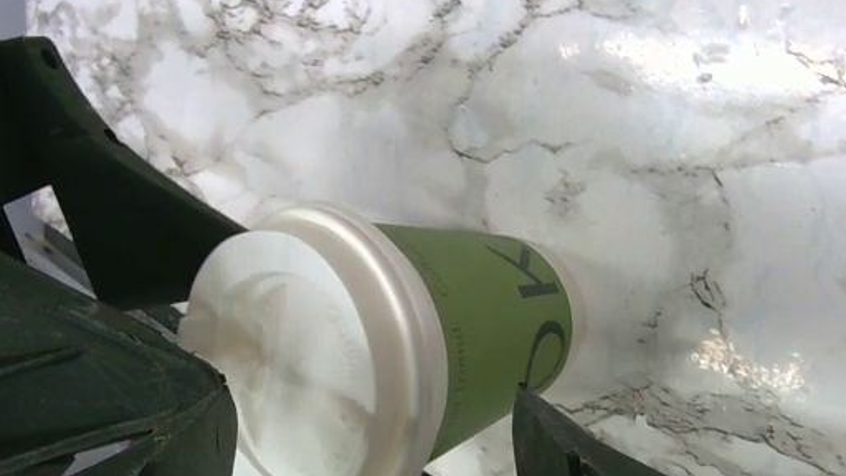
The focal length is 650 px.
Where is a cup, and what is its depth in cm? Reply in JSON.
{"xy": [367, 344], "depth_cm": 15.2}
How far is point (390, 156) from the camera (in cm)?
29.8
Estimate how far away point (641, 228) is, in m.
0.223
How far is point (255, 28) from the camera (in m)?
0.353
